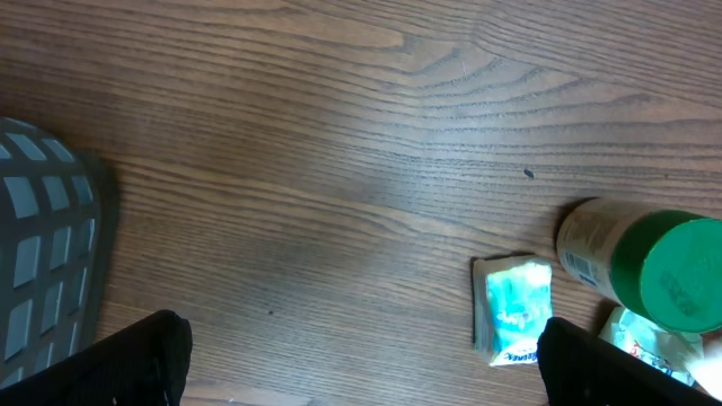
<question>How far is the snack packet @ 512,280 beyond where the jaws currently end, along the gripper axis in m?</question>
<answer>0.132 m</answer>
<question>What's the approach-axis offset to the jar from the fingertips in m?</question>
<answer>0.097 m</answer>
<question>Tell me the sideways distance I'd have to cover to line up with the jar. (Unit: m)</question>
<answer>Right by 0.153 m</answer>
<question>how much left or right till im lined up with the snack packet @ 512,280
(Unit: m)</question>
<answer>Right by 0.104 m</answer>
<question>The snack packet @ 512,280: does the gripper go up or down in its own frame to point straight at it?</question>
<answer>Down</answer>
